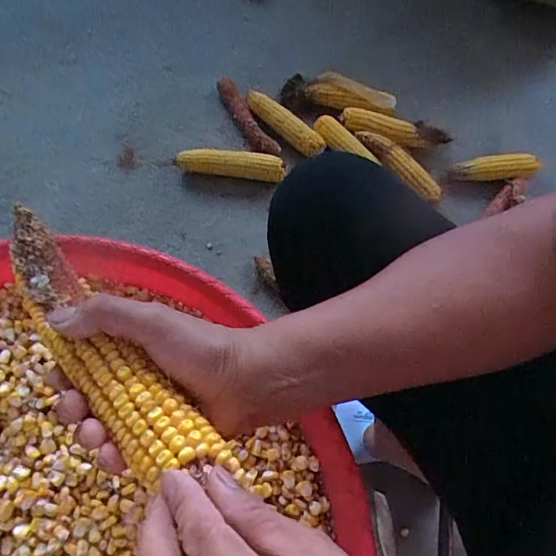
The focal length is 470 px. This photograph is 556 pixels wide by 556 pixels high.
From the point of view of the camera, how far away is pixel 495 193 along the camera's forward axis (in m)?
0.906

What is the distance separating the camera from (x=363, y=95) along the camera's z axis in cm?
90.6

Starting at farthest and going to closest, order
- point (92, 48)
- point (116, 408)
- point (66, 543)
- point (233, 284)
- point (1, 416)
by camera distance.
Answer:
point (92, 48) → point (233, 284) → point (1, 416) → point (66, 543) → point (116, 408)

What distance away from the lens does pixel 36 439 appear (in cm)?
34.8

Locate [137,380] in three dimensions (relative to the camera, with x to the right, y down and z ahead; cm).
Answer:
(-7.9, 5.7, 26.1)

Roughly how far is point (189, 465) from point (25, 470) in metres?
0.165

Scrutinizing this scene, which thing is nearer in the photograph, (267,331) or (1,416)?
(267,331)

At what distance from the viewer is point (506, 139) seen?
946 mm

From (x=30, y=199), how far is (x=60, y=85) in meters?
0.268

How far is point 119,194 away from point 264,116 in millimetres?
316

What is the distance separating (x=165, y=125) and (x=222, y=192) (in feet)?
0.603

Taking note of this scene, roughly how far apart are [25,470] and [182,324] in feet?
0.596

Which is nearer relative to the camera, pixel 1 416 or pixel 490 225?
pixel 490 225

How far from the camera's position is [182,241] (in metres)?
0.861

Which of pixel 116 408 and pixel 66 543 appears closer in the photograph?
pixel 116 408

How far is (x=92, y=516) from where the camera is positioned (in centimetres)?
32.4

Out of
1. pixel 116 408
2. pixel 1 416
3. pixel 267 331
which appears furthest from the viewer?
pixel 1 416

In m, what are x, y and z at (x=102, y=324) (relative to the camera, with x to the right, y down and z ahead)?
(-0.099, 0.026, 0.261)

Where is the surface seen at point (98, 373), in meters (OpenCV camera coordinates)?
(-0.101, 0.054, 0.261)

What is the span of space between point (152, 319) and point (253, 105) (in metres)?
0.743

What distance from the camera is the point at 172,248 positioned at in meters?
0.861

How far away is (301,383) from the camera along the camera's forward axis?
27.7 cm

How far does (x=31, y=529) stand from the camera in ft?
1.045
